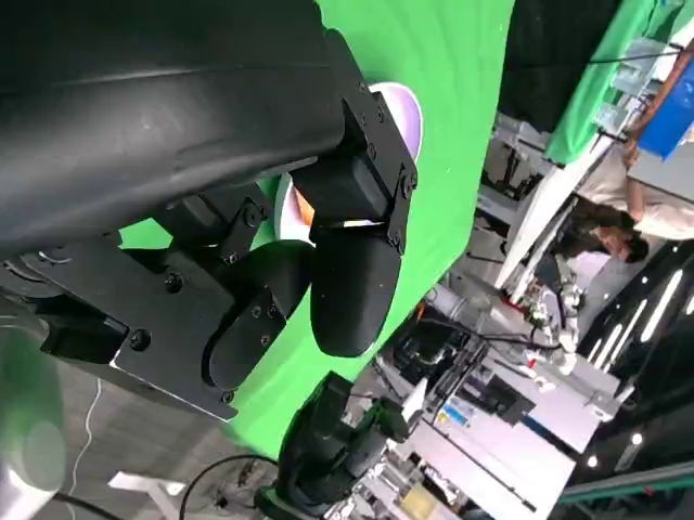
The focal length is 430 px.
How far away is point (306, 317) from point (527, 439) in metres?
3.469

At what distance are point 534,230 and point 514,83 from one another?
612mm

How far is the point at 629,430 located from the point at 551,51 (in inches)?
187.71

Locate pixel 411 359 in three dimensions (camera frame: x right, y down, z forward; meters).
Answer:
(0.426, 0.712, 3.112)

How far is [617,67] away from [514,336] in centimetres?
214.0

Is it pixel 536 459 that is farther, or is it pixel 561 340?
pixel 536 459

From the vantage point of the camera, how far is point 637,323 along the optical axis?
454.2cm

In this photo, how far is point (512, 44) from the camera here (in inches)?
35.78

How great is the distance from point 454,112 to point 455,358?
291.0cm

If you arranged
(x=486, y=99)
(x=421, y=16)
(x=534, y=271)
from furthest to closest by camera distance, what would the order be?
1. (x=534, y=271)
2. (x=486, y=99)
3. (x=421, y=16)

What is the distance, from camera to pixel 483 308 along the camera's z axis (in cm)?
274.3

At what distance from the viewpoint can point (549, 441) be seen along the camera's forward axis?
3351 millimetres

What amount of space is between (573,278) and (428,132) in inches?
90.40

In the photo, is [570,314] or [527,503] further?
[527,503]

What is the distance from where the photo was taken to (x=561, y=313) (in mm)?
2446

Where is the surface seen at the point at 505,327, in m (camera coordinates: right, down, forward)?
(0.979, 0.425, 2.732)

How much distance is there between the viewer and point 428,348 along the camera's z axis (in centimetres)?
308.1

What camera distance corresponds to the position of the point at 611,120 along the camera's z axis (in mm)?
918

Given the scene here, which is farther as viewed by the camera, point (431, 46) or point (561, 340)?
point (561, 340)

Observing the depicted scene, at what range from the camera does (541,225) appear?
4.968 ft

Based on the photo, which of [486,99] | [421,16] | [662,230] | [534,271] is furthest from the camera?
[534,271]

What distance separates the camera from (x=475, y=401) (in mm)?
3355

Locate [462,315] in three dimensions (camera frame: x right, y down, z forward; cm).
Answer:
(71.4, 35.5, 279.0)
